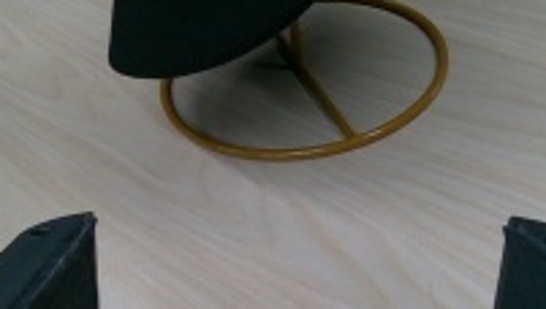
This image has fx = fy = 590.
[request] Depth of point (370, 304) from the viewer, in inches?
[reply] Approx. 8.6 inches.
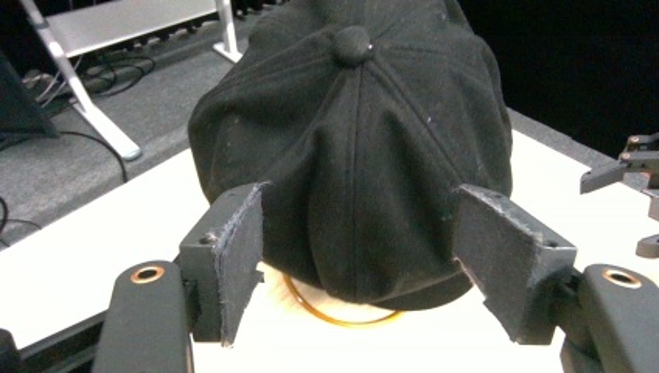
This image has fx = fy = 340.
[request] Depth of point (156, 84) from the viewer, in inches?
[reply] Approx. 64.5 inches.
